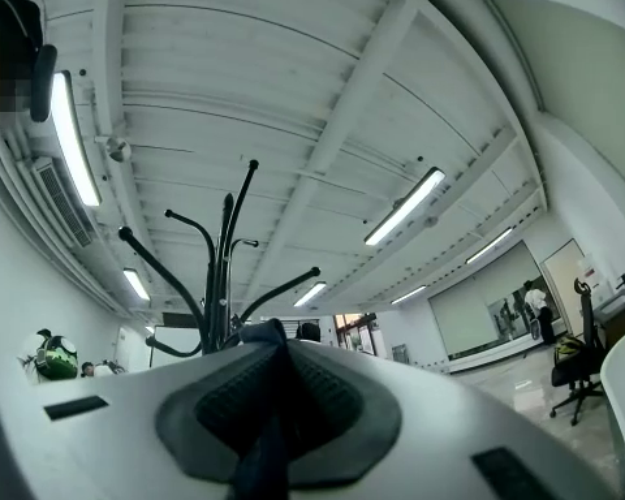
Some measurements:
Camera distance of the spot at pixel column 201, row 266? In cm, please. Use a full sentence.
Along the camera's viewing axis, the spot at pixel column 201, row 266 is 300 cm out.

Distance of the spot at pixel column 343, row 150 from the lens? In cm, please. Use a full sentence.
Looking through the camera, the spot at pixel column 343, row 150 is about 178 cm away.

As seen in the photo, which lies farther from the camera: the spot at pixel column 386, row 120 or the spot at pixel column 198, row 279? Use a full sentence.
Checking the spot at pixel column 386, row 120 against the spot at pixel column 198, row 279, the farther from the camera turns out to be the spot at pixel column 198, row 279.

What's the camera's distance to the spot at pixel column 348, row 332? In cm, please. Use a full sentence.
Measured from the camera, the spot at pixel column 348, row 332 is 598 cm away.

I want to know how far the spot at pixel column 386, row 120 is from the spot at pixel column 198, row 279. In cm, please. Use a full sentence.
The spot at pixel column 386, row 120 and the spot at pixel column 198, row 279 sit about 379 cm from each other.

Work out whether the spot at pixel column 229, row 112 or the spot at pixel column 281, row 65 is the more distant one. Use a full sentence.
Checking the spot at pixel column 229, row 112 against the spot at pixel column 281, row 65, the farther from the camera turns out to be the spot at pixel column 229, row 112.

